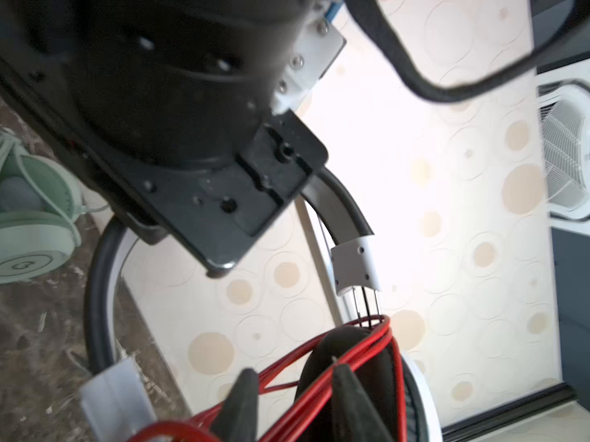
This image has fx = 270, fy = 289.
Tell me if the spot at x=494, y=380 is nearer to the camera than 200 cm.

yes

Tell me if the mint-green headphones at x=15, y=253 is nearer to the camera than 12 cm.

no

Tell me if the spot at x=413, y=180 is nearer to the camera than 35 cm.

no

